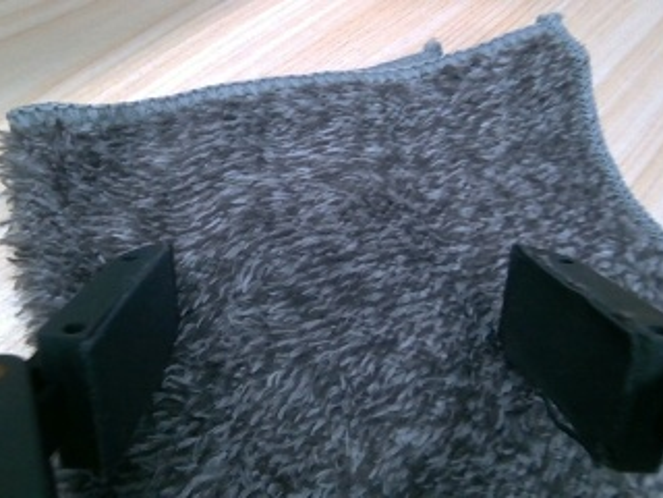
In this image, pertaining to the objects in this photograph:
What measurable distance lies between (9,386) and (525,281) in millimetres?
88

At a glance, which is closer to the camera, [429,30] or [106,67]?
[106,67]

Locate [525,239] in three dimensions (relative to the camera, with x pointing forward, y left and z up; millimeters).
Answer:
(114, -48, 2)

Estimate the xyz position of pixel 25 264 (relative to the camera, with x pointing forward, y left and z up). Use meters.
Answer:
(0.095, 0.068, -0.003)

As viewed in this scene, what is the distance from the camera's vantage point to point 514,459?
0.088m

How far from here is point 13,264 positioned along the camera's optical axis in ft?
0.329

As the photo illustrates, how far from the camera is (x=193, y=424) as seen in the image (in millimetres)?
83

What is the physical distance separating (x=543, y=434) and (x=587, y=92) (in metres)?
0.113

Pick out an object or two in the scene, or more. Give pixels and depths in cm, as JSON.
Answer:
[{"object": "cloth", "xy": [328, 187], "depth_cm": 11.2}]

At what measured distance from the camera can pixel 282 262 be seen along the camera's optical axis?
99 millimetres

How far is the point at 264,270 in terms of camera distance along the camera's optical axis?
0.322ft

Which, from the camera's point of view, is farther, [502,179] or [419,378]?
[502,179]

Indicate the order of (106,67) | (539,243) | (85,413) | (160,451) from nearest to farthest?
(85,413)
(160,451)
(539,243)
(106,67)

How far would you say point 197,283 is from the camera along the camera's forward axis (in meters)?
0.096

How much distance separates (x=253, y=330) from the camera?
93mm

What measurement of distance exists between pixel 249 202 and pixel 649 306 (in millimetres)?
79

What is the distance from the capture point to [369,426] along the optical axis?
0.088 m

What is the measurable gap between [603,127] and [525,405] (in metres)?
0.107
